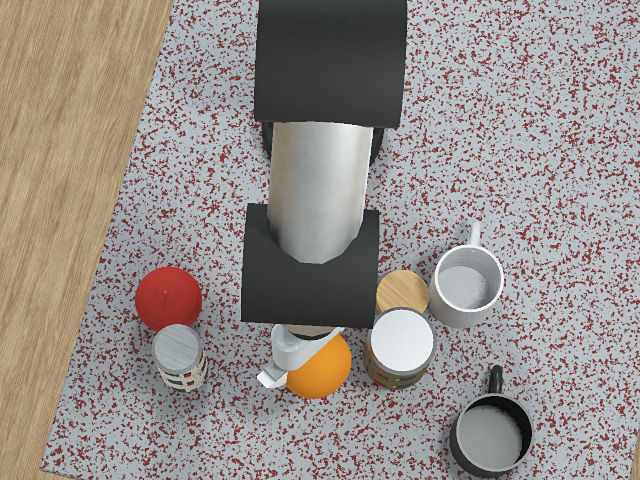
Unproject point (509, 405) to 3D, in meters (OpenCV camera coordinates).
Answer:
(0.207, 0.180, 1.713)

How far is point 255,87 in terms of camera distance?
4.036ft

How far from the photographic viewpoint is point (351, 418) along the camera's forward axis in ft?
5.744

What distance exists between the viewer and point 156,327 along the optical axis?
1724 millimetres

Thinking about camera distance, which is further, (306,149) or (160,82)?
(160,82)

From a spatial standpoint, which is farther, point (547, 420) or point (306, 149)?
point (547, 420)

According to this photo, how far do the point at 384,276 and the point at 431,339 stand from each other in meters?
0.150

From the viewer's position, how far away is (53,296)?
2643 mm

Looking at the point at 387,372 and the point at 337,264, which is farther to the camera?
the point at 387,372

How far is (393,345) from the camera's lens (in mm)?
1660

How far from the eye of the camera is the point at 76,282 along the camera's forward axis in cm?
265.0

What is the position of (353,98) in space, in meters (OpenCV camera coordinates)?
(0.026, -0.111, 1.234)

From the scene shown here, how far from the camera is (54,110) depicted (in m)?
2.723

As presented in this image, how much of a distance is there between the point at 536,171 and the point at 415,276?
19.7 centimetres

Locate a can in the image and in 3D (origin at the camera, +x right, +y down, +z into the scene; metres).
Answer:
(399, 348), at (0.084, 0.115, 1.659)

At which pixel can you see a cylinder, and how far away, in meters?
(402, 291), 1.762 meters

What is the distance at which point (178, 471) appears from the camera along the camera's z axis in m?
1.733

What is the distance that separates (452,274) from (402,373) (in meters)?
0.180

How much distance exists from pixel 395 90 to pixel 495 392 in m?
0.560
